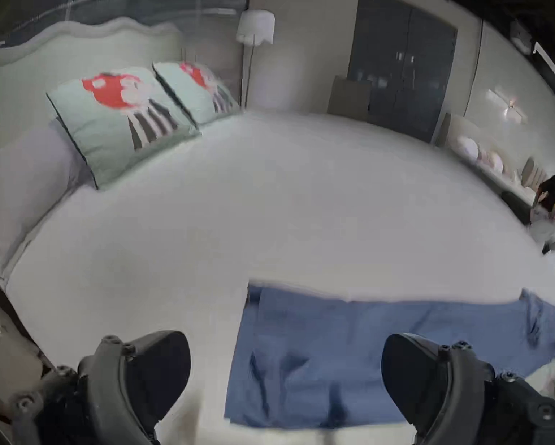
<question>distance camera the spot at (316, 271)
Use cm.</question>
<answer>23.9</answer>
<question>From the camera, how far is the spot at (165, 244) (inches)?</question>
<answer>10.1</answer>
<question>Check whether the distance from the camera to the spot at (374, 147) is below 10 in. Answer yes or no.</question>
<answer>No.</answer>
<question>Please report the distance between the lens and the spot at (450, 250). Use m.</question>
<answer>0.286</answer>
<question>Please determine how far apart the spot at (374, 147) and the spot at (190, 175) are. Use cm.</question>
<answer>70.0</answer>
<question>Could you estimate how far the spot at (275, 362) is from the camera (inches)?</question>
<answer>5.9</answer>
